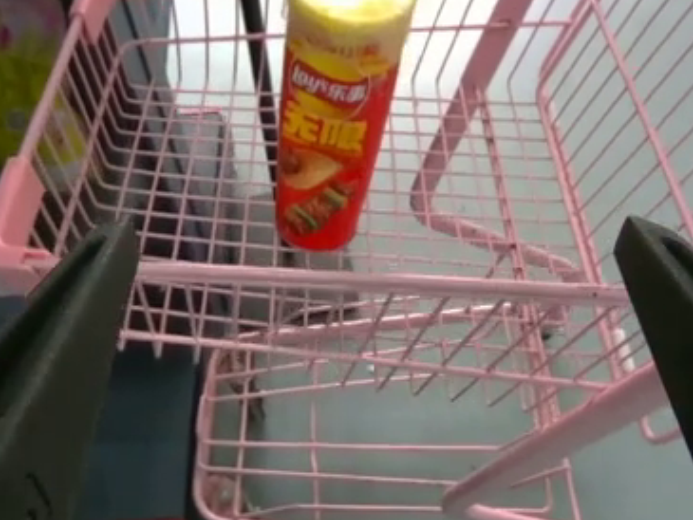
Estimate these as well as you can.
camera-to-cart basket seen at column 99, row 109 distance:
0.497 m
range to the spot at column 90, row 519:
0.771 m
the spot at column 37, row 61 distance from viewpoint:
0.515 m
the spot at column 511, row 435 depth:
0.992 m
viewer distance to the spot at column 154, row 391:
0.864 m
